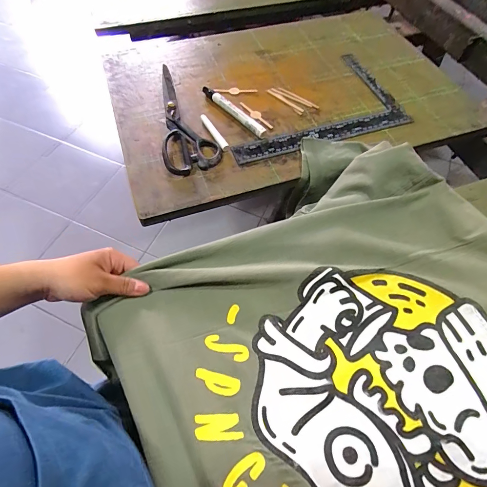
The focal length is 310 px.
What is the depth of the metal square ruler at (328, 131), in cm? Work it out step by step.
Opposite edges: (231, 152), (403, 109)
True span parallel to the image plane: about 29.7 cm
Apparent span = sqrt((403 - 231)^2 + (152 - 109)^2) = 177 px
Distance from the camera = focal length * true span / apparent span = 310 * 29.7 / 177 = 52.0 cm
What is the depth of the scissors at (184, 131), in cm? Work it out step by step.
Opposite edges: (162, 66), (222, 157)
True span parallel to the image plane: about 16.9 cm
Apparent span = sqrt((222 - 162)^2 + (157 - 66)^2) = 109 px
Distance from the camera = focal length * true span / apparent span = 310 * 16.9 / 109 = 48.1 cm
